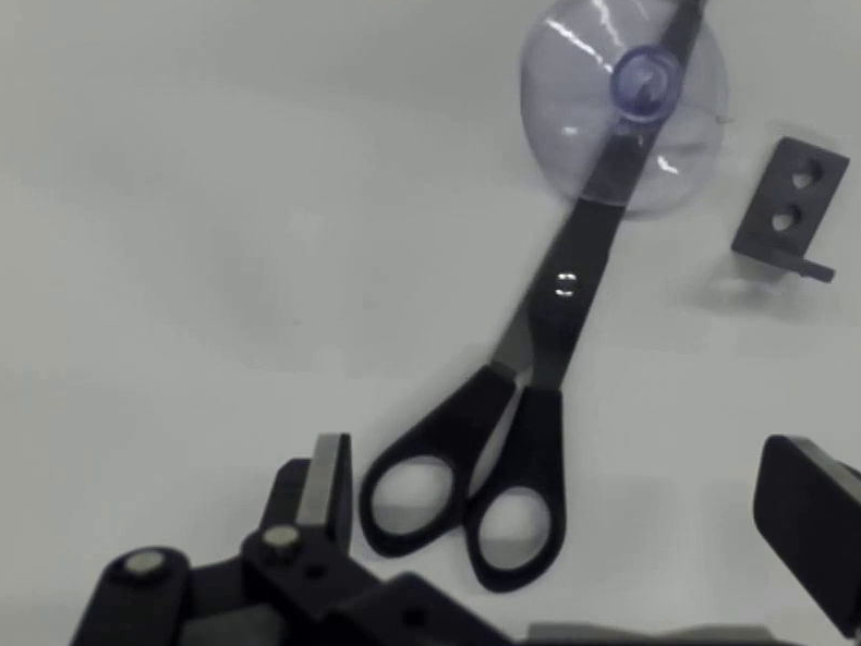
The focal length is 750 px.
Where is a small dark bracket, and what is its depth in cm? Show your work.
Location: (790, 202)
Edge pixels: (779, 268), (822, 148)
Size in pixels = √((822 − 779)² + (268 − 148)²) = 127 px
Physical size ≈ 2.8 cm
Distance = focal length × physical size ÷ size in pixels = 750 × 2.8 ÷ 127 = 16.5 cm
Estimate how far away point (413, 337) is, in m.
0.174
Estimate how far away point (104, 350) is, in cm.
17.2
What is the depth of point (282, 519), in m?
0.121
